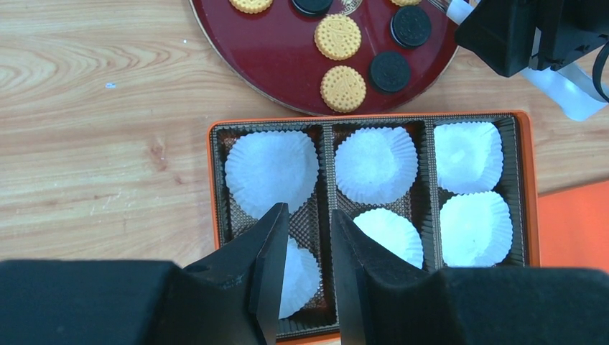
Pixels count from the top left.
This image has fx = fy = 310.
Q: If the left half of the photo were blacked out, could you still see the black cookie near (411, 23)?
A: yes
Q: Is a leftward sweep from the image centre the one that risks meeting the black cookie near (411, 23)?
A: no
